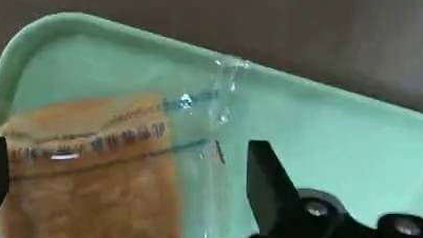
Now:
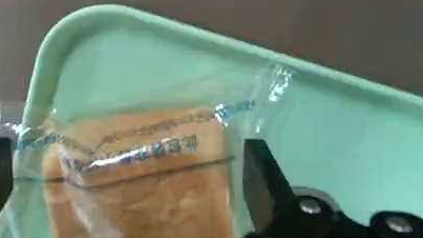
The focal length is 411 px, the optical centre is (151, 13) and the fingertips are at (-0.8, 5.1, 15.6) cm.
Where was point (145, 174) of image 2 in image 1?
[98, 163]
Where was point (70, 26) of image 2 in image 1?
[33, 32]
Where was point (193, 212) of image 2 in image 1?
[145, 197]
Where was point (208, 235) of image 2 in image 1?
[159, 218]
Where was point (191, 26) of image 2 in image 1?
[149, 32]
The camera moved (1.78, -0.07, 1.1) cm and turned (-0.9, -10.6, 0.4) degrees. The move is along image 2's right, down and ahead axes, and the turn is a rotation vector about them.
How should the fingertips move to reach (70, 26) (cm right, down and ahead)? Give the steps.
Same point in image 1: (33, 32)
Lens distortion: small
Corrected for the turn = (33, 32) rotated by (0.9, 10.6, -0.4) degrees = (112, 26)
Disparity in x = 112 - 70 = 42 px
Pixels from centre = 112 - 151 = -39 px
Depth = (focal length * move right - pixels from centre * move ahead) / disparity = (411 * 1.78 - (-39) * 1.1) / 42 = (731.58 - (-42.9)) / 42 = 774.48 / 42 = 18.4 cm
Right of the camera = (x - centre x) * depth / focal length = (70 - 151) * 18.4 / 411 = -3.6 cm
Down from the camera = (y - centre y) * depth / focal length = (26 - 13) * 18.4 / 411 = 0.6 cm
From the fingertips = (right, down, depth) - fingertips = (-3.6, 0.6, 18.4) - (-0.8, 5.1, 15.6) = (-2.8, -4.5, 2.8) cm
Would the fingertips close on that exact spot? no
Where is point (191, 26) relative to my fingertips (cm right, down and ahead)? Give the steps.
Same point in image 1: (149, 32)
Lens distortion: small
Corrected for the turn = (149, 32) rotated by (0.9, 10.6, -0.4) degrees = (226, 26)
Disparity in x = 226 - 191 = 35 px
Pixels from centre = 226 - 151 = 75 px
Depth = (focal length * move right - pixels from centre * move ahead) / disparity = (411 * 1.78 - 75 * 1.1) / 35 = (731.58 - 82.5) / 35 = 649.08 / 35 = 18.5 cm
Right of the camera = (x - centre x) * depth / focal length = (191 - 151) * 18.5 / 411 = 1.8 cm
Down from the camera = (y - centre y) * depth / focal length = (26 - 13) * 18.5 / 411 = 0.6 cm
From the fingertips = (right, down, depth) - fingertips = (1.8, 0.6, 18.5) - (-0.8, 5.1, 15.6) = (2.6, -4.5, 2.9) cm
Would the fingertips close on that exact spot? no
